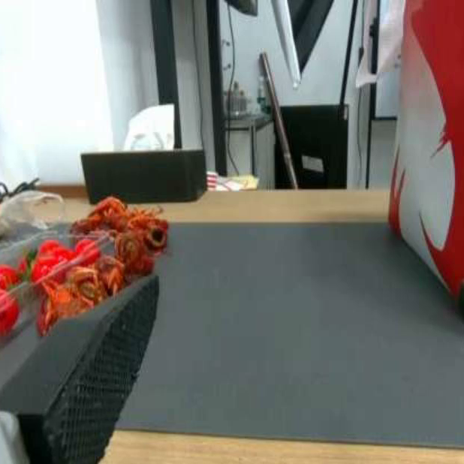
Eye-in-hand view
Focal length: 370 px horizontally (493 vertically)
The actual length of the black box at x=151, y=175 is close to 243mm.
